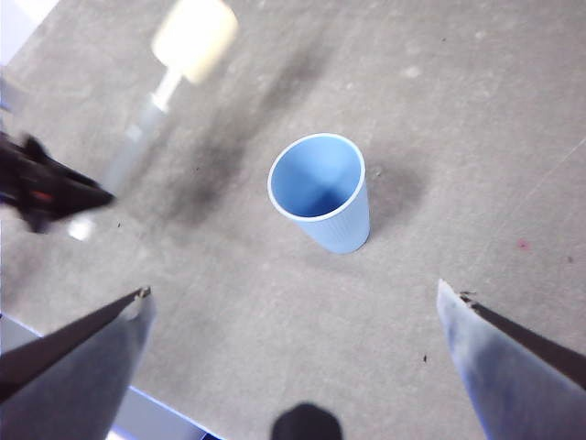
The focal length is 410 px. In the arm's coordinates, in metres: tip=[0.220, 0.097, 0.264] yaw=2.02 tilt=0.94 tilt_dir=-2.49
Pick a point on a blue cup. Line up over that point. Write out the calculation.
Blue cup: at (318, 174)
Going straight down, the gripper lands at: (378, 403)
Offset right in the image: about -0.032 m
Offset up in the image: about 0.192 m
Image right, in the arm's axes = (cos(yaw), sin(yaw)) = (cos(2.02), sin(2.02)) = (-0.434, 0.901)
Image up, in the arm's axes = (-sin(yaw), cos(yaw)) = (-0.901, -0.434)
Move = offset right * image right + offset up * image up = -0.032 * (-0.434, 0.901) + 0.192 * (-0.901, -0.434) = (-0.159, -0.112) m
Target = tip + move = (0.220, 0.097) + (-0.159, -0.112) = (0.061, -0.015) m
Length of the move = sqrt((-0.159)^2 + (-0.112)^2) = 0.194 m
Lined up already (within 0.02 m)? 0.194 >= 0.02, so no
